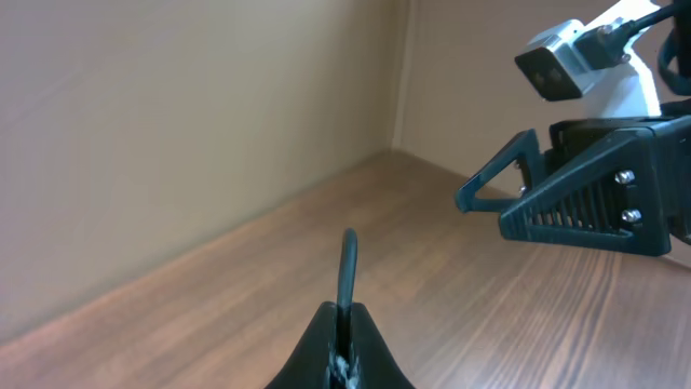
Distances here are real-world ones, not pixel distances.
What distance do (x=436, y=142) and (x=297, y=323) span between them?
673 mm

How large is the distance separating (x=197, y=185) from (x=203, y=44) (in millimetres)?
256

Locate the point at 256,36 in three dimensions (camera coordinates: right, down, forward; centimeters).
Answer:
(-16.5, -29.2, 64.0)

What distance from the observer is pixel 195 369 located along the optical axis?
50.5 cm

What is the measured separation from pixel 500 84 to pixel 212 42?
64.7 centimetres

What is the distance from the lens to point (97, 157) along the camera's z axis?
0.531m

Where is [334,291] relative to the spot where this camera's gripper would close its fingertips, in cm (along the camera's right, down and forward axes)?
(-2.1, 14.0, 54.2)

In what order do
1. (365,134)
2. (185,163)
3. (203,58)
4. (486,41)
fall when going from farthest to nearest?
(365,134), (486,41), (185,163), (203,58)

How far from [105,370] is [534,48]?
0.645m

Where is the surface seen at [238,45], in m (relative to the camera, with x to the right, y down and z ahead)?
(-0.193, -0.267, 0.623)

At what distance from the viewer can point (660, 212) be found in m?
0.173

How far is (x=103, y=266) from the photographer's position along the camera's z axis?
0.603 m

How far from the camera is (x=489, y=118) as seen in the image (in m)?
0.886

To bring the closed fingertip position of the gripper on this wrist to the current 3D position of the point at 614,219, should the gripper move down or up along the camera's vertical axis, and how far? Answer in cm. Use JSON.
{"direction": "up", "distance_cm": 2.1}

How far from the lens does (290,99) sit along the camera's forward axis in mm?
758

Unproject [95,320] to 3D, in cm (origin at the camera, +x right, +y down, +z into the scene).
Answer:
(-41.0, 20.5, 56.7)

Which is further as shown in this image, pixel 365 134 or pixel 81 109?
pixel 365 134

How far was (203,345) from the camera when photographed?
1.766 feet

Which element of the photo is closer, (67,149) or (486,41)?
(67,149)

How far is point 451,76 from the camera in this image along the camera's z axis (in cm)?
91.5

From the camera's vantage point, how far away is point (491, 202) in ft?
0.874

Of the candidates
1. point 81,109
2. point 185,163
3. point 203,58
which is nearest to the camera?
point 81,109

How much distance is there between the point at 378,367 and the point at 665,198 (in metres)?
0.192

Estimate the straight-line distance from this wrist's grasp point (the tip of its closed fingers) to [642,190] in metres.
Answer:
0.174

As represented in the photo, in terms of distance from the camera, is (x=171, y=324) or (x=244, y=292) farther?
(x=244, y=292)

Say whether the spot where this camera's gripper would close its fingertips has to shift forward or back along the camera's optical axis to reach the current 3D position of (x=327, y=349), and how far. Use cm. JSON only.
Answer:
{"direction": "back", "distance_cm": 2.7}

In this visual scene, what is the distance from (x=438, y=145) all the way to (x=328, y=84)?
1.264ft
